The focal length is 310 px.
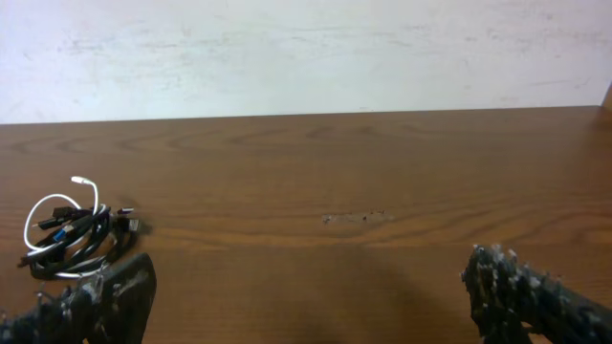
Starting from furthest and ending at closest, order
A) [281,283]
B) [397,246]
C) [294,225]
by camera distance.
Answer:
[294,225] → [397,246] → [281,283]

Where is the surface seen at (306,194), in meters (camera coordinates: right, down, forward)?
(0.004, 0.030, 0.393)

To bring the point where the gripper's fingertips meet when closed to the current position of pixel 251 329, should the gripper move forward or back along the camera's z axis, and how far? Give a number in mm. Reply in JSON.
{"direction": "forward", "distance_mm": 154}

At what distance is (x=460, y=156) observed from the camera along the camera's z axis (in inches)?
17.85

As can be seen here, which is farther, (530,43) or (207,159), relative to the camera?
(530,43)

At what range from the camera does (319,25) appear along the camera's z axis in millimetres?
525

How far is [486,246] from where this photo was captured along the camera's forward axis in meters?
0.310

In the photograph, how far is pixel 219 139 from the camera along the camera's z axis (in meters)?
0.526

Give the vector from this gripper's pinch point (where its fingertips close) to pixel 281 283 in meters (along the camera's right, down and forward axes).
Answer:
(-0.020, 0.069, 0.190)

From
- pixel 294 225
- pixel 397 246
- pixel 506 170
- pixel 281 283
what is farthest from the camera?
pixel 506 170

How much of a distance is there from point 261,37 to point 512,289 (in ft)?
1.791

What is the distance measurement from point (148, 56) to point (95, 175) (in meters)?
0.242

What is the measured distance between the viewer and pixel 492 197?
0.373m

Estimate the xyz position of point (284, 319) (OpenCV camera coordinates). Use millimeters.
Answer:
(-15, 123, 254)

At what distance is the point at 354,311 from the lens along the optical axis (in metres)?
0.257

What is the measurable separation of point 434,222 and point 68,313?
34.2 cm

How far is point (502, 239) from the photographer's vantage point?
317 mm

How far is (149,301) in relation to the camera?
0.092 meters

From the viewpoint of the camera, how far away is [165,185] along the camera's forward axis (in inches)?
16.56

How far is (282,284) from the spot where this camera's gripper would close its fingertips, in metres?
0.202

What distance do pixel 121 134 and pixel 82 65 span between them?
0.155 meters

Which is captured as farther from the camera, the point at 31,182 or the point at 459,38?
the point at 459,38

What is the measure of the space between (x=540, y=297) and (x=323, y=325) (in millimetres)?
211

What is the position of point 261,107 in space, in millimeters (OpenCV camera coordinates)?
(-81, -123, 605)

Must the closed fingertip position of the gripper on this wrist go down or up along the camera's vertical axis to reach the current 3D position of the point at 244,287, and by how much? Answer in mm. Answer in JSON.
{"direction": "down", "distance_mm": 72}

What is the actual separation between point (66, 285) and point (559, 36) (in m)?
0.782
